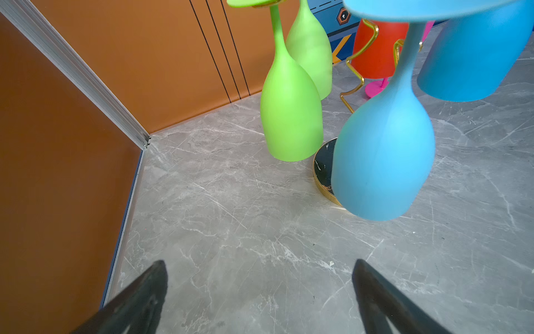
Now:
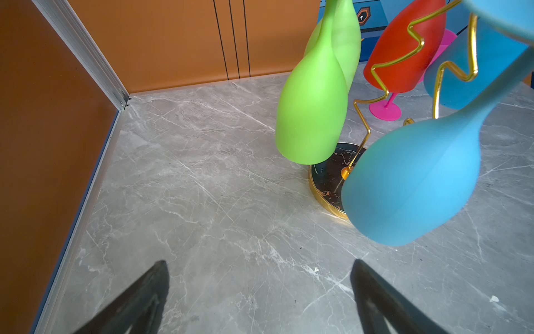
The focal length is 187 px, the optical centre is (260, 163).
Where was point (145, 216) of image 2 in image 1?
[170, 237]
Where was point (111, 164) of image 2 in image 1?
[139, 196]
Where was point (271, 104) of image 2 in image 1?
hidden
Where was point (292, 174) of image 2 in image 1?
[298, 175]
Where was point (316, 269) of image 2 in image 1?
[331, 263]
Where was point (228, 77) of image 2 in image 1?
[230, 100]
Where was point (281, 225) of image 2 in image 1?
[292, 225]
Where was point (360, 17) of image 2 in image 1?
[341, 16]
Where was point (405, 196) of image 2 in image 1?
[369, 167]
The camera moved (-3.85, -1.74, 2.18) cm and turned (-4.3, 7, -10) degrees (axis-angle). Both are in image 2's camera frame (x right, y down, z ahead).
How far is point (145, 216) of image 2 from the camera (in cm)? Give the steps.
Match in image 1: (170, 237)
Lens distortion: small, but non-square pixels can throw off triangulation
Depth by eye ≈ 35.7 cm
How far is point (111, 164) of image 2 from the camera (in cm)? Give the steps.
Match in image 1: (139, 196)
Lens distortion: small
Corrected for the turn = (139, 196) rotated by (4.3, -7, 10) degrees = (102, 159)
Disparity in x = 102 - 111 = -9 px, too small to triangulate
Depth by eye ≈ 42.7 cm
